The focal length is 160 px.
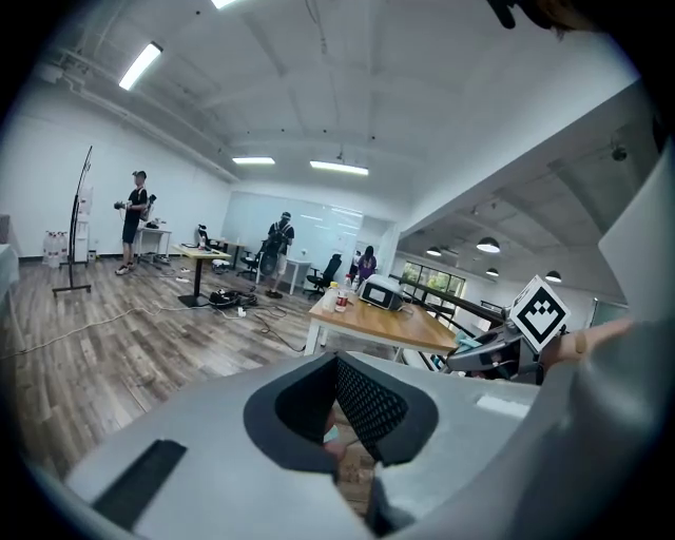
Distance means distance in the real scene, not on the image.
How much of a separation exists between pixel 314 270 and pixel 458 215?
4.673 metres

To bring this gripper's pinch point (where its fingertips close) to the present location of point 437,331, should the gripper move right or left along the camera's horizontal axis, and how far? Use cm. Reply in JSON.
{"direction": "right", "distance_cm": 67.8}

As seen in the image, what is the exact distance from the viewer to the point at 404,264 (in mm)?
6327

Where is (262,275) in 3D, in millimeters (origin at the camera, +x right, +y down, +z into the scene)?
(-2068, 110, 4213)

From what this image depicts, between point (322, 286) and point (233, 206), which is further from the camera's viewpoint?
point (233, 206)

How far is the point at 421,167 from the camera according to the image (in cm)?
300.7

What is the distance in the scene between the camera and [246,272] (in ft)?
12.653

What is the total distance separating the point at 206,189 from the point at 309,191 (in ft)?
10.391

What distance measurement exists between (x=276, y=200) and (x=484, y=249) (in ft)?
18.126

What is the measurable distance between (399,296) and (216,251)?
2.365 meters

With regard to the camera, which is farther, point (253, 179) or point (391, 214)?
point (253, 179)

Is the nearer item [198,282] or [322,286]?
[198,282]

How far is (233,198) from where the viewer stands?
14.891 feet

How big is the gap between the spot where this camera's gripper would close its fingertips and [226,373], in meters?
1.443

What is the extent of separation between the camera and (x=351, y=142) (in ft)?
9.653

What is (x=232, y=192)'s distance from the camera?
454.5 cm

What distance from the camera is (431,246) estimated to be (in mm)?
5770

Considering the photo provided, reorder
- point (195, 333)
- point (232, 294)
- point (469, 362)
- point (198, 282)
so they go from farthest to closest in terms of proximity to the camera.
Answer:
point (232, 294) → point (198, 282) → point (195, 333) → point (469, 362)

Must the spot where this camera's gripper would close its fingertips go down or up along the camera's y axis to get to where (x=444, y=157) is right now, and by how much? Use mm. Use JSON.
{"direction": "up", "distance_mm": 1943}

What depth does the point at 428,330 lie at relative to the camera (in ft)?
3.101

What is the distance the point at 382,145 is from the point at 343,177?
1.438m

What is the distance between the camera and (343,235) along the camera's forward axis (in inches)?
165.00

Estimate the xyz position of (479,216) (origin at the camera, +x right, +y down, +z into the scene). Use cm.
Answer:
(421.8, -163.3, 366.1)

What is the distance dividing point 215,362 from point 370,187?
4645 mm

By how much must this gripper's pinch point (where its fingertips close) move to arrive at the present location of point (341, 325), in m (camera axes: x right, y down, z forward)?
(0.017, 0.228, 0.703)

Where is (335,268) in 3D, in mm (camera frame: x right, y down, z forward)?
(-14, -82, 3810)

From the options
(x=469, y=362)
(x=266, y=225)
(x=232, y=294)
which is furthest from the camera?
(x=266, y=225)
